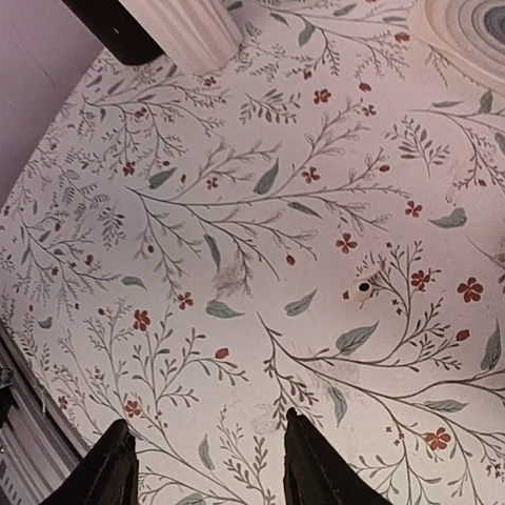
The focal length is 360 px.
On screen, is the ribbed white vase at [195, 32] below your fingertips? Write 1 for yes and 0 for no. 0
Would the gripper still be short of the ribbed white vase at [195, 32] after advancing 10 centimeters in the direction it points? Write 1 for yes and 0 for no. 1
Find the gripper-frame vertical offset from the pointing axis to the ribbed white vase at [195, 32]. up by 14.9 centimeters
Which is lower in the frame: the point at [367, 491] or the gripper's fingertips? the point at [367, 491]
